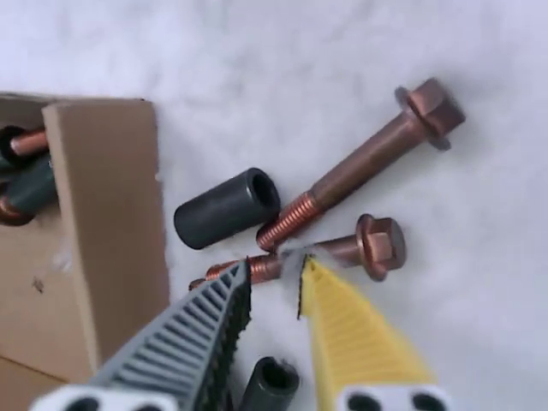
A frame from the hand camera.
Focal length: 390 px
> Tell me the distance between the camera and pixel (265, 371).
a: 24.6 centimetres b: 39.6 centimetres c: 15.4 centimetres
c
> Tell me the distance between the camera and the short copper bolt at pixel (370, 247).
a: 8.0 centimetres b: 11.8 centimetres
b
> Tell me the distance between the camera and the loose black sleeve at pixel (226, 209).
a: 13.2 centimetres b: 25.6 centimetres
a
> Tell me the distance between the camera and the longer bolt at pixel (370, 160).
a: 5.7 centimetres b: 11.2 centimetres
b
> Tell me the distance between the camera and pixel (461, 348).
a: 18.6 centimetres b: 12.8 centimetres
b
